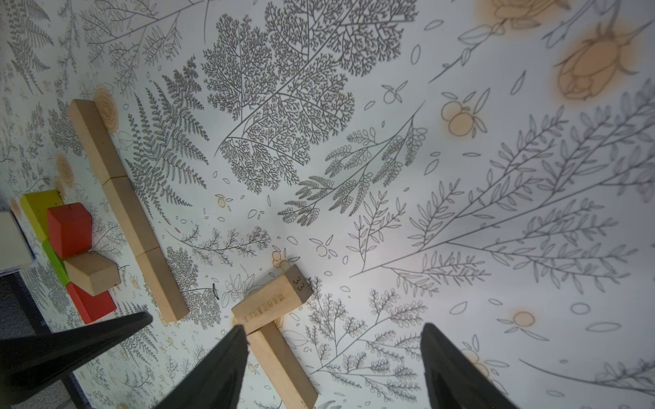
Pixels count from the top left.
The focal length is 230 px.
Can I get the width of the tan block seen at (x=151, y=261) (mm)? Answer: ~28 mm
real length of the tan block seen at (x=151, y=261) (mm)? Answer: ~74 mm
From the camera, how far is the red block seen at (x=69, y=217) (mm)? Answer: ~282 mm
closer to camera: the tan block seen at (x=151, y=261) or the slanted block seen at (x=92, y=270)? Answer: the tan block
